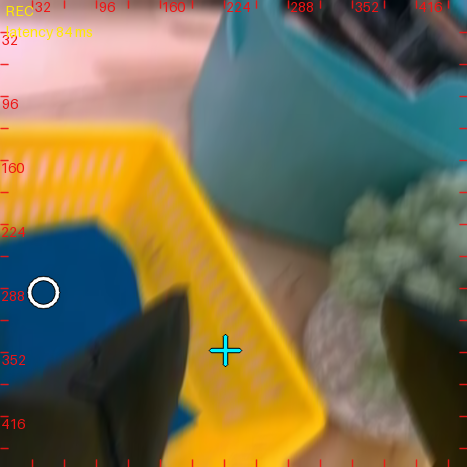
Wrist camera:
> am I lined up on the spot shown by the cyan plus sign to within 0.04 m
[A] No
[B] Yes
[A] No
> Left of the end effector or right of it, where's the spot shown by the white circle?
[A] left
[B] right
[A] left
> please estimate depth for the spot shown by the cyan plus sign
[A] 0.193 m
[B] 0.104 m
[A] 0.193 m
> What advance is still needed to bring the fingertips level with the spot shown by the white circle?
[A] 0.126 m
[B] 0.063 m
[B] 0.063 m
